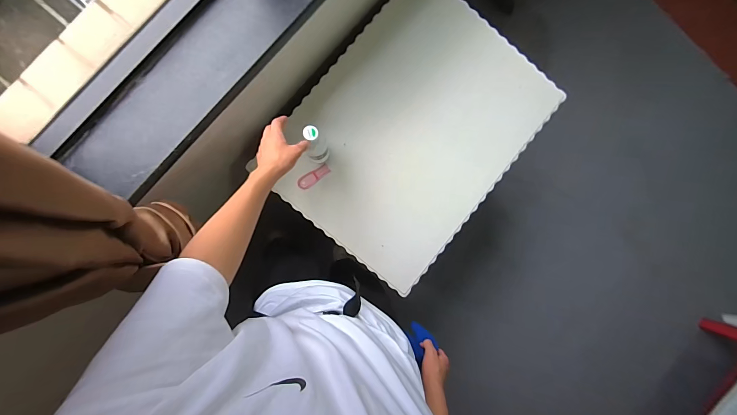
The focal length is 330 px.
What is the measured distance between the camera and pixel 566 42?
5.051ft

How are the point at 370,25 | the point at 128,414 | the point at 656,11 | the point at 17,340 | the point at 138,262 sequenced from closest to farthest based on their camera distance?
the point at 128,414, the point at 138,262, the point at 17,340, the point at 370,25, the point at 656,11

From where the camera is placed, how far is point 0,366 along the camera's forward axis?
538 mm

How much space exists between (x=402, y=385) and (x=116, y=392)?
12.40 inches

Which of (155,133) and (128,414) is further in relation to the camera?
(155,133)

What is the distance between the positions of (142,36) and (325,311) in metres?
0.598

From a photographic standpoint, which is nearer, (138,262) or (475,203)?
(138,262)

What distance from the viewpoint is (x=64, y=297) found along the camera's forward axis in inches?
13.82

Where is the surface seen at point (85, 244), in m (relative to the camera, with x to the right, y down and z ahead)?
(-0.274, 0.036, 0.317)

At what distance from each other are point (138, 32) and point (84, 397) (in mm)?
614

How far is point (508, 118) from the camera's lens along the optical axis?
927mm

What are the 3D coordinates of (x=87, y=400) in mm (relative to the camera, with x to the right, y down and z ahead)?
(-187, 128, 217)

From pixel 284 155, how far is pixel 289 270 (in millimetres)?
391

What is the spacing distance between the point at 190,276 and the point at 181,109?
38.3 centimetres

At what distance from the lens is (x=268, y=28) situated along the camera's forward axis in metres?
0.630

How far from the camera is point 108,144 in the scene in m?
0.601

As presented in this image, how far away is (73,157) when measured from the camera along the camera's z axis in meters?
0.593

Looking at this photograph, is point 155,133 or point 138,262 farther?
point 155,133

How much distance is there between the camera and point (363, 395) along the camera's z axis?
1.120 feet

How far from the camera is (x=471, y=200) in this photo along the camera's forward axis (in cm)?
94.1

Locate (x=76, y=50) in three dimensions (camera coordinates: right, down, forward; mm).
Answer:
(-549, -295, 615)

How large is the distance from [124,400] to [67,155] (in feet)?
1.853

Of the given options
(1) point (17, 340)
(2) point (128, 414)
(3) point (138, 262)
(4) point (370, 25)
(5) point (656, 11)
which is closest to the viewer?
(2) point (128, 414)
